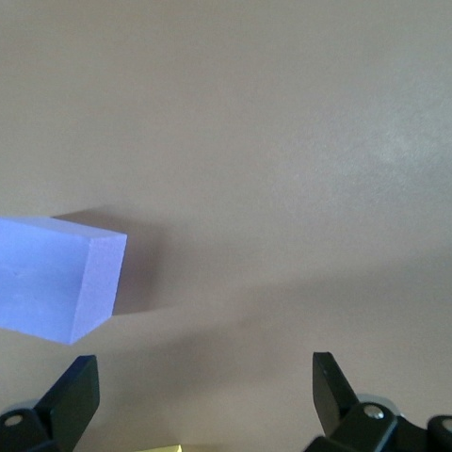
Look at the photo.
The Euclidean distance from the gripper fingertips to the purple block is 0.100m.
